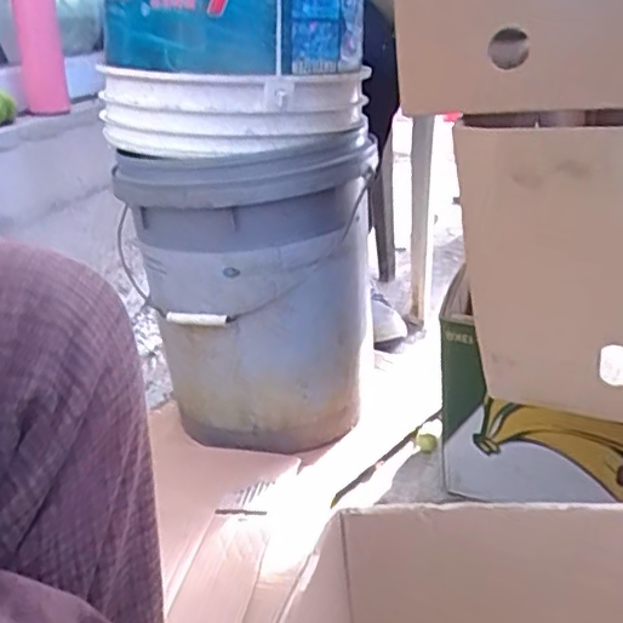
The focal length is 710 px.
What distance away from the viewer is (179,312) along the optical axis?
0.825 m

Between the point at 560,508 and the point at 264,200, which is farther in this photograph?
the point at 264,200

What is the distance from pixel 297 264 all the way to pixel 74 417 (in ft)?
1.716

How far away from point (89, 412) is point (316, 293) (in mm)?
546

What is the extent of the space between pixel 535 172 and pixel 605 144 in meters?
0.080

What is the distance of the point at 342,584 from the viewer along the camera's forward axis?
503 millimetres

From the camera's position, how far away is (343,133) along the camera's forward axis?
2.578 ft

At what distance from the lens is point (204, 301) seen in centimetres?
81.3

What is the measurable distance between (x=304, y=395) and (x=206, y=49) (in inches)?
16.26

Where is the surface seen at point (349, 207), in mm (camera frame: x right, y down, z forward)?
(44, -119, 820)

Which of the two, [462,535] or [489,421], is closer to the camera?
[462,535]

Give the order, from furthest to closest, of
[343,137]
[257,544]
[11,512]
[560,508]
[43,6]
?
[43,6] > [343,137] > [257,544] > [560,508] > [11,512]

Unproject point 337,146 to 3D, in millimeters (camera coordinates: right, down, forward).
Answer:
(29, -182, 783)

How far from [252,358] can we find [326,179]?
223 mm

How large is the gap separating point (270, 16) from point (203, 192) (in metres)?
0.189

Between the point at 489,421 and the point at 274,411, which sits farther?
the point at 274,411

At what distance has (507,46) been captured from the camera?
593 mm

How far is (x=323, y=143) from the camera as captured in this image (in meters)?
0.771

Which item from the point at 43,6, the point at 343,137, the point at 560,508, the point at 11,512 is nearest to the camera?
the point at 11,512

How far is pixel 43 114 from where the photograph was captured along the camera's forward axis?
47.39 inches

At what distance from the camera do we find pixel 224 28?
709 mm

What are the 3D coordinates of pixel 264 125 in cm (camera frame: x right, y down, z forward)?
(-4.9, -19.3, 73.8)

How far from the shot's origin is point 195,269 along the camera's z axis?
802 mm
